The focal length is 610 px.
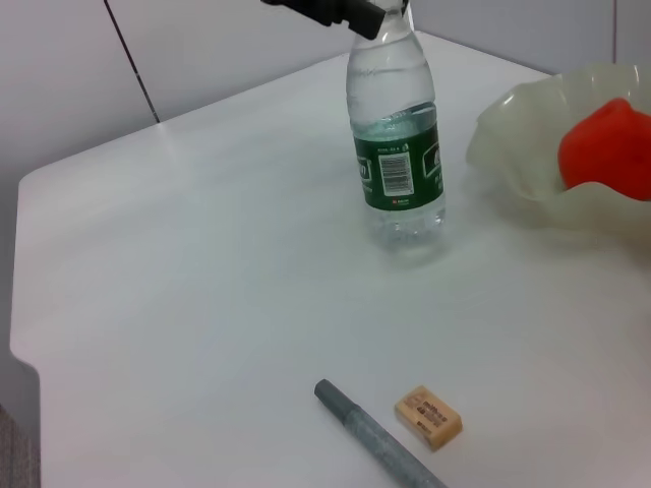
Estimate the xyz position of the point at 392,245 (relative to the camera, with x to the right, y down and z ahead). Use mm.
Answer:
(48, 0, 496)

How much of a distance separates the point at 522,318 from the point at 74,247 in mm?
441

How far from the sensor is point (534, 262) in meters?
0.44

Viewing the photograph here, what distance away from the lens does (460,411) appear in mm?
352

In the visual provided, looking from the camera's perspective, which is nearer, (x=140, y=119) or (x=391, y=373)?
(x=391, y=373)

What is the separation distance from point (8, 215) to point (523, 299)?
710mm

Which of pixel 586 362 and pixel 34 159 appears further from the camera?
pixel 34 159

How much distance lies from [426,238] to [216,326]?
179mm

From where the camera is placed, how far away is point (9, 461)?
144.8 cm

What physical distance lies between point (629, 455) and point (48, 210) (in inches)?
24.84

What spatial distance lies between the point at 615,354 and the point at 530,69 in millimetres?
443

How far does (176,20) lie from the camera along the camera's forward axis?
0.81 meters

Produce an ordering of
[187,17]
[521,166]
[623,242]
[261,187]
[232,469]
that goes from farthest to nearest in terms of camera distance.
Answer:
[187,17] → [261,187] → [521,166] → [623,242] → [232,469]

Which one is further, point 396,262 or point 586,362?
point 396,262

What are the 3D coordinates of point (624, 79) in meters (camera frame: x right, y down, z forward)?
(0.248, -0.141, 0.528)

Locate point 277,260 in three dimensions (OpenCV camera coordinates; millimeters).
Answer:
(-46, 13, 516)

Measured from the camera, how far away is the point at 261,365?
0.42m

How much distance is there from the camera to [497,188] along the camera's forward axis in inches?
20.78

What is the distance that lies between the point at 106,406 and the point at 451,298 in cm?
24.7

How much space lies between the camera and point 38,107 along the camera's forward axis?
0.79 metres

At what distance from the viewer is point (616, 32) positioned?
57.2cm

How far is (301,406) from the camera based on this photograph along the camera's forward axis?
382 mm

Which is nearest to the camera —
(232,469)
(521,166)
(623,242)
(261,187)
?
(232,469)
